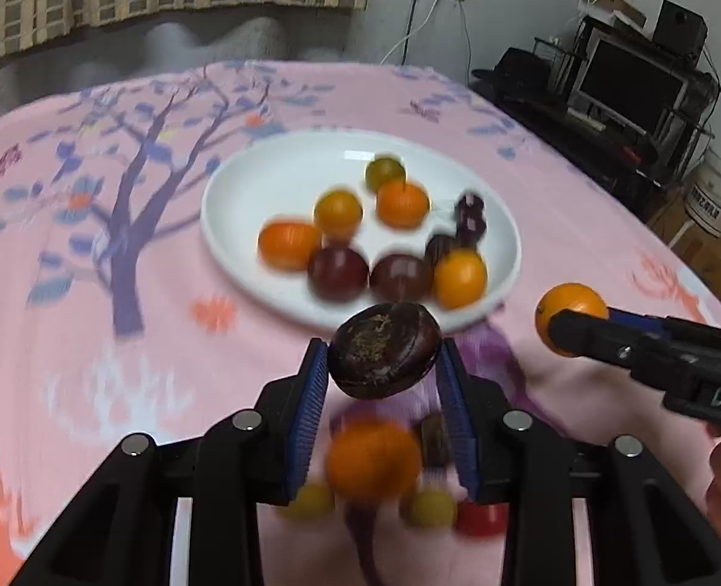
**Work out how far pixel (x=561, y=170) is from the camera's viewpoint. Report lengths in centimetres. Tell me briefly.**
Looks like 44.3 cm.

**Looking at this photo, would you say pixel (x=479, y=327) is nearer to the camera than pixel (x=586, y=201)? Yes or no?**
Yes.

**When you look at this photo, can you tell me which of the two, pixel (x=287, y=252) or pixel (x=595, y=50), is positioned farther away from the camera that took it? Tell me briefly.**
That's pixel (x=595, y=50).

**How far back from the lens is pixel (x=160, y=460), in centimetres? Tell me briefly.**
Around 7.3 cm.

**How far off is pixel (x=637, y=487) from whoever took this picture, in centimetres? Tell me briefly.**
5.3 cm.

